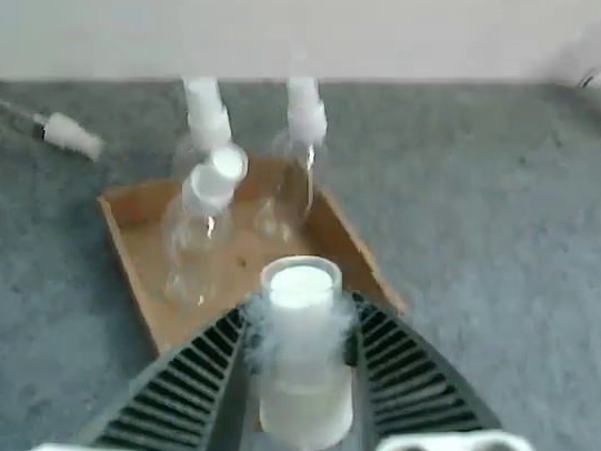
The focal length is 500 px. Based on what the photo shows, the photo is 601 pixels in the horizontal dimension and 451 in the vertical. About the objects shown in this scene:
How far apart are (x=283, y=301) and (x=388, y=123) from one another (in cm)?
41.1

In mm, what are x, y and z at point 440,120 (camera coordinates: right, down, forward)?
(145, -109, 527)

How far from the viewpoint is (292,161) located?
0.38m

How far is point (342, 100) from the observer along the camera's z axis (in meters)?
0.51

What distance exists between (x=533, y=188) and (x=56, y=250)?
16.82 inches

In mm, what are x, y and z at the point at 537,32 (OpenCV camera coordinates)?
(259, -211, 563)

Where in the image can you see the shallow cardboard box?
[128,253]

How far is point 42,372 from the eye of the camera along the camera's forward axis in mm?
290

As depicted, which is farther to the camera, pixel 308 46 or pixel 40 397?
pixel 308 46

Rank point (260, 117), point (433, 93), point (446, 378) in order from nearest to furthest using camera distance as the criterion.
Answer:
point (446, 378) < point (260, 117) < point (433, 93)

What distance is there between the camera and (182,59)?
45.8cm

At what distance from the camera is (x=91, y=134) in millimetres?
391

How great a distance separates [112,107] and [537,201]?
15.69 inches

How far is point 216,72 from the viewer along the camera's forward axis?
480 millimetres

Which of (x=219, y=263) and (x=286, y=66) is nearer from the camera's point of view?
(x=219, y=263)

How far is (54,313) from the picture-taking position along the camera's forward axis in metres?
0.31

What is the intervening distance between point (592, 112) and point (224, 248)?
49.2cm

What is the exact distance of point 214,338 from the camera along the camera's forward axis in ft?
0.38
